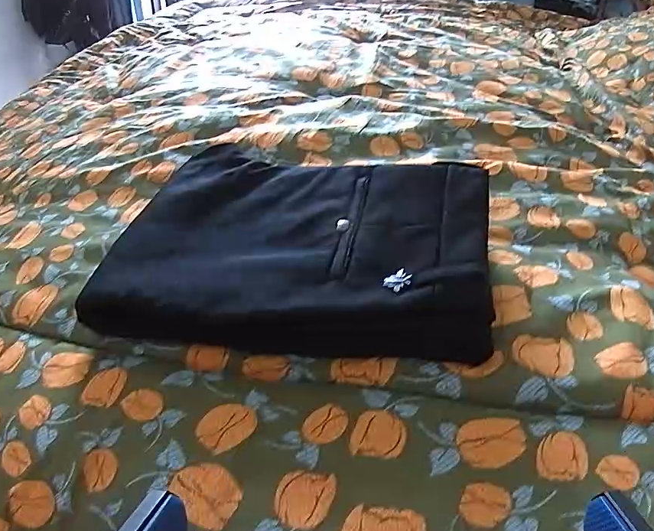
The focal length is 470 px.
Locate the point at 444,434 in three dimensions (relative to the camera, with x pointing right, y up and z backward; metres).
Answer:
(0.067, -0.097, -0.253)

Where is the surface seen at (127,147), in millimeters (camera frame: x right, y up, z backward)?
(-263, 164, -569)

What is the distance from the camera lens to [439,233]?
1.069 feet

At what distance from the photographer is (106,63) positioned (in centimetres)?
103.3

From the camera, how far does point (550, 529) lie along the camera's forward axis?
0.20 m

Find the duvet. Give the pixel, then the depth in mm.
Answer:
[642,259], 387 mm

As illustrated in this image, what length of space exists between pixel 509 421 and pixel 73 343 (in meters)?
0.33

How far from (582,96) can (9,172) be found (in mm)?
940

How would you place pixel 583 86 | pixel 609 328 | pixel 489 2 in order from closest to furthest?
pixel 609 328 → pixel 583 86 → pixel 489 2

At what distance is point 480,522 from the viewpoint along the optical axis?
206mm

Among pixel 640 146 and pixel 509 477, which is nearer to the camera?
pixel 509 477

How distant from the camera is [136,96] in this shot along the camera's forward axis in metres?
0.73

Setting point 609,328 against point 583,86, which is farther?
point 583,86

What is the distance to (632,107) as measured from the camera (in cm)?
65.9

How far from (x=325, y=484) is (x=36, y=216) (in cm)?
46.6

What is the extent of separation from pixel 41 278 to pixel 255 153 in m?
0.27

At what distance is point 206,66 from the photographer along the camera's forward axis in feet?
2.75

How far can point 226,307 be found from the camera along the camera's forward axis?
0.30 m
